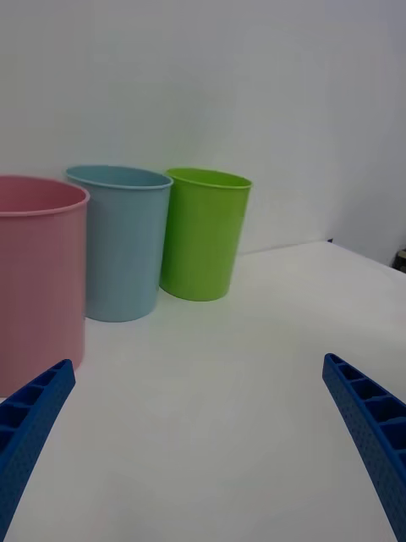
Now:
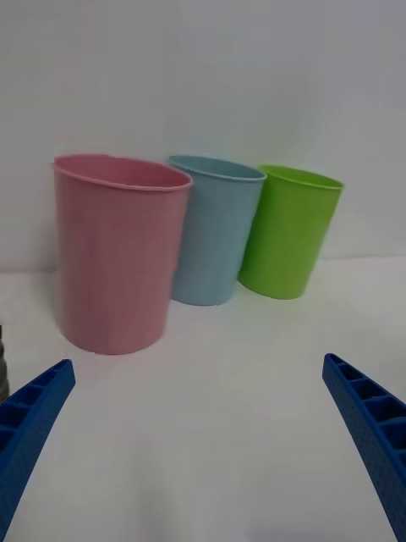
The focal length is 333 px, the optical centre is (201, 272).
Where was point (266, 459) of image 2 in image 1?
[199, 477]
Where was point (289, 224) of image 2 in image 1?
[202, 227]
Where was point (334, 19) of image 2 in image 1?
[221, 21]
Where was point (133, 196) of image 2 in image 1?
[17, 222]
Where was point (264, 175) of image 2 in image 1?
[170, 181]
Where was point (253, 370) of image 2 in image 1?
[181, 382]
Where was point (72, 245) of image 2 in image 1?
out of view
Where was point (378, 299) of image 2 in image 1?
[295, 287]
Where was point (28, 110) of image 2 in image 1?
out of view
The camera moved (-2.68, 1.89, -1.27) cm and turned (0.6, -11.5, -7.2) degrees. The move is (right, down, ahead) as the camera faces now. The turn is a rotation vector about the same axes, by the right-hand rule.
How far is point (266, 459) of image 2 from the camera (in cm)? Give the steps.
Match in image 1: (199, 477)
Lens distortion: small
Without the rotation = (199, 477) rotated by (-0.6, 11.5, 7.2) degrees = (240, 487)
Shift in y = 487 - 459 = 28 px
Pixels from centre = 487 - 272 = 215 px
Depth = (focal length × move down - pixels from centre × move ahead) / shift = (333 × 1.89 - 215 × (-1.27)) / 28 = (629.37 - (-273.05)) / 28 = 902.42 / 28 = 32.2 cm
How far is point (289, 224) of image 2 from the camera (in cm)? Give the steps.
Match in image 1: (202, 227)
Lens distortion: small
Without the rotation = (202, 227) rotated by (-0.6, 11.5, 7.2) degrees = (275, 234)
Shift in x = 275 - 289 = -14 px
Pixels from centre = 275 - 201 = 74 px
Depth = (focal length × move right - pixels from centre × move ahead) / shift = (333 × (-2.68) - 74 × (-1.27)) / (-14) = (-892.44 - (-93.98)) / (-14) = -798.46 / (-14) = 57.0 cm
